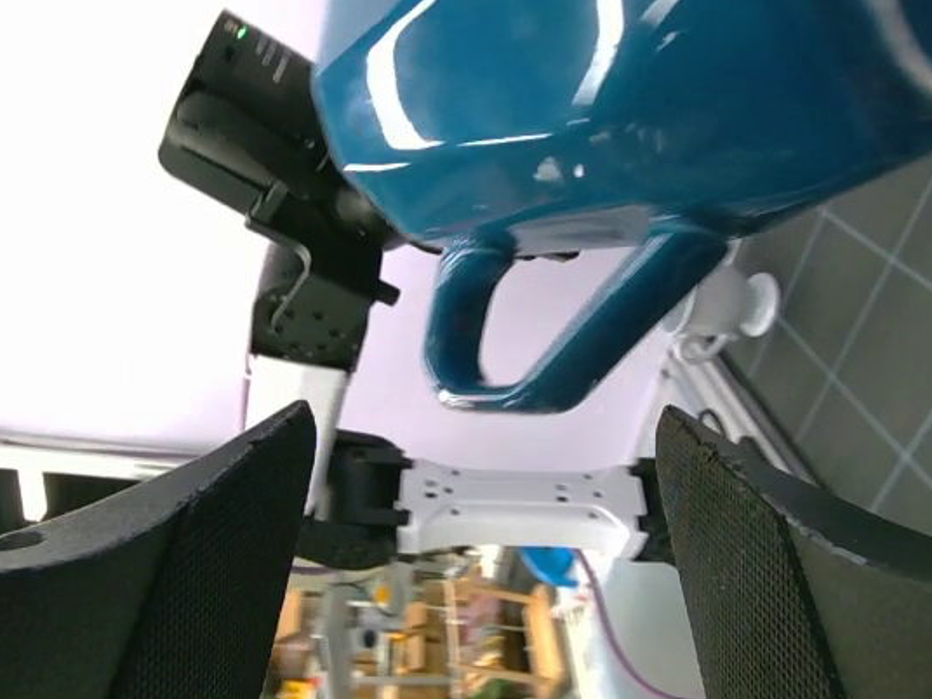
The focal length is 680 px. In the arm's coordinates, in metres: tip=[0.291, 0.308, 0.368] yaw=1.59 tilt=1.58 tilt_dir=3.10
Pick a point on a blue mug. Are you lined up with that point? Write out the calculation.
Blue mug: pixel (543, 82)
Spot straight below the gripper: (485, 411)
Error right in the picture ≈ 0.075 m
Error up in the picture ≈ 0.002 m
Picture right, in the arm's axes = (cos(yaw), sin(yaw)) = (cos(1.59), sin(1.59)) = (-0.019, 1.000)
Picture up, in the arm's axes = (-sin(yaw), cos(yaw)) = (-1.000, -0.019)
Move = error right × picture right + error up × picture up = 0.075 × (-0.019, 1.000) + 0.002 × (-1.000, -0.019) = (-0.003, 0.075) m
Target = tip + move = (0.291, 0.308) + (-0.003, 0.075) = (0.288, 0.383) m
Length of the move = √((-0.003)² + 0.075²) = 0.075 m
Lined up (within 0.02 m)? 0.075 ≥ 0.02, so no
